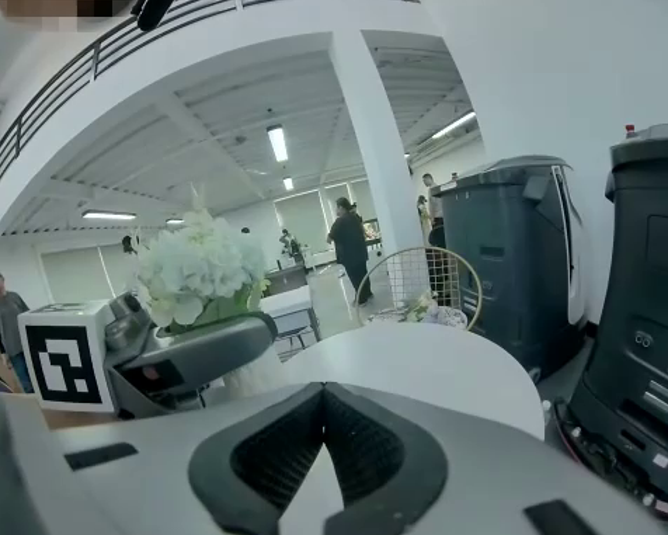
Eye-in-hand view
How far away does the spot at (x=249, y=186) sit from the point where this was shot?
407.4 cm.
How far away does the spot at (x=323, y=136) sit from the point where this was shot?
348.6 cm.
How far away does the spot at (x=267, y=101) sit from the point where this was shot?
205.8 cm.
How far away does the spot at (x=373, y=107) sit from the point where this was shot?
120.1 cm.
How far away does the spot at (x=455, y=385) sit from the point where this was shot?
29.8 cm.
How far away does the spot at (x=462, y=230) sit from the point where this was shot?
93.6 cm.
